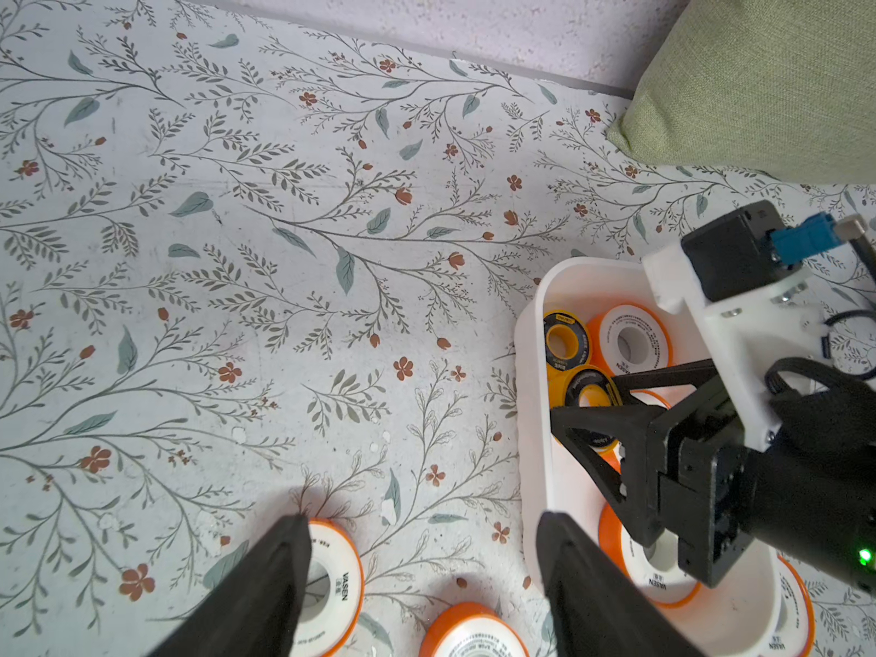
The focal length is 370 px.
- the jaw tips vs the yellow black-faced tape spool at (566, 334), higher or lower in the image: Lower.
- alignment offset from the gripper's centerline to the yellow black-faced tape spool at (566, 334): Right 11 cm, down 6 cm.
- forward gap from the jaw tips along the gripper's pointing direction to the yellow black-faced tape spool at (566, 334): 21 cm.
